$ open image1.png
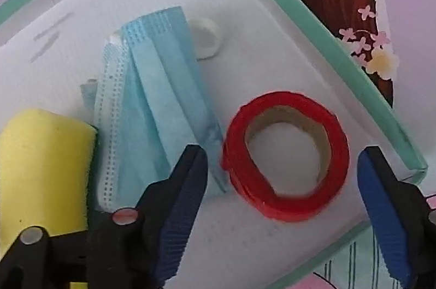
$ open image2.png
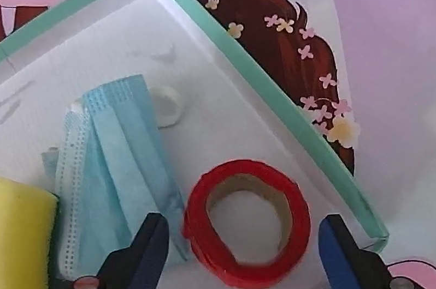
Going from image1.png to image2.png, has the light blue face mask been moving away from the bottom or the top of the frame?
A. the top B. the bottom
A
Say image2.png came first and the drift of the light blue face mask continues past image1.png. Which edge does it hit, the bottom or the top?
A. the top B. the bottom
A
